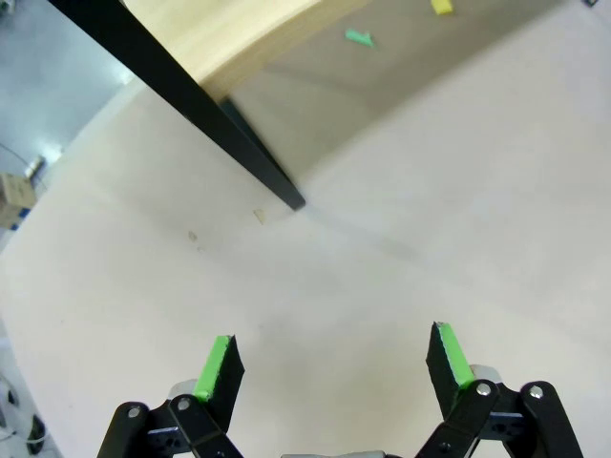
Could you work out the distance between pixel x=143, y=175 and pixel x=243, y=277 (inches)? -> 5.6 in
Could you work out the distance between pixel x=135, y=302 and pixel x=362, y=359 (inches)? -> 7.9 in
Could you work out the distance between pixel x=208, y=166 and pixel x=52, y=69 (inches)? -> 53.1 in
